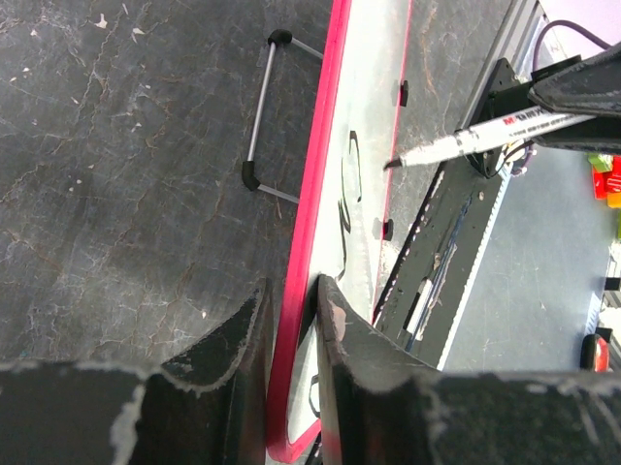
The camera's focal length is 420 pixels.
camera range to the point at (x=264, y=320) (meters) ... 0.106
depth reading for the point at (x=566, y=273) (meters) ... 0.728
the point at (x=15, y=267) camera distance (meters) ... 0.252
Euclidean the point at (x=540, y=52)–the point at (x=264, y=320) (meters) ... 0.831
